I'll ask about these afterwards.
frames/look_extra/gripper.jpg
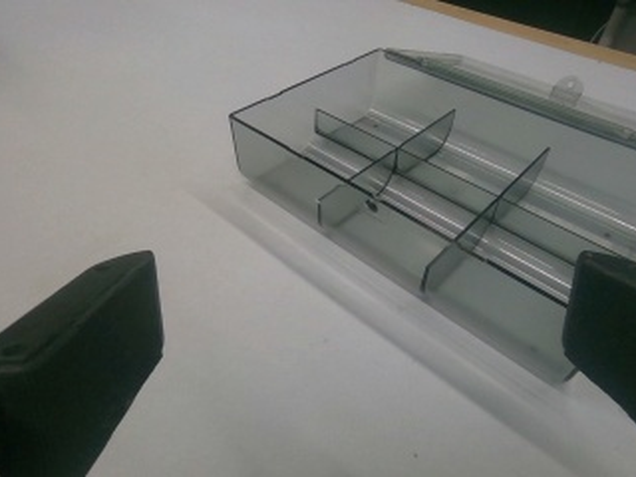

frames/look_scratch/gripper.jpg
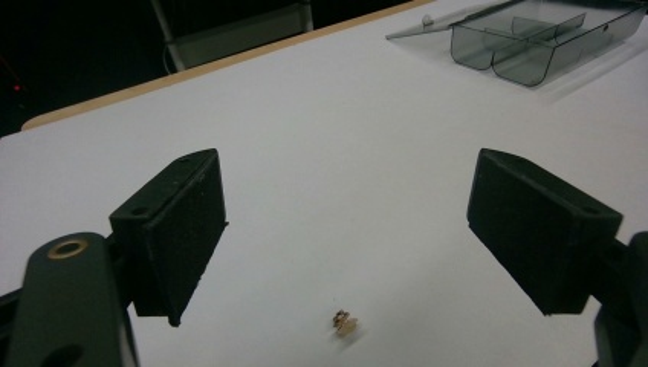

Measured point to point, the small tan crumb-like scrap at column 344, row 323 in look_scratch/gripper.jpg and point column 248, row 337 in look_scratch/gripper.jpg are 5.5 centimeters apart.
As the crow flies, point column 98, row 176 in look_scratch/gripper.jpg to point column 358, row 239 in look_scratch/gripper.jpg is 26.9 centimeters.
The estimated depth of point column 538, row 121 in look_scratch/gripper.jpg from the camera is 30.7 centimeters.
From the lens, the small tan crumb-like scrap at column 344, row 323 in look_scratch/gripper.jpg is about 18.0 centimeters away.
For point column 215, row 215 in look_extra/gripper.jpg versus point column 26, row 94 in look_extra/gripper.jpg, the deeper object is point column 26, row 94 in look_extra/gripper.jpg.
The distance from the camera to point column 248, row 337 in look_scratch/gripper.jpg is 18.6 centimeters.
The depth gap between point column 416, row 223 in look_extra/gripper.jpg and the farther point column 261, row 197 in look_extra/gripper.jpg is 7.8 centimeters.
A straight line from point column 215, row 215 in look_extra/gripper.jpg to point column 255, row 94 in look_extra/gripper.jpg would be 13.7 centimeters long.
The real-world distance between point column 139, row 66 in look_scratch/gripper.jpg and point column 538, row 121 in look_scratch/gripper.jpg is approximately 191.8 centimeters.
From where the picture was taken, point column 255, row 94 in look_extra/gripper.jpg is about 32.4 centimeters away.
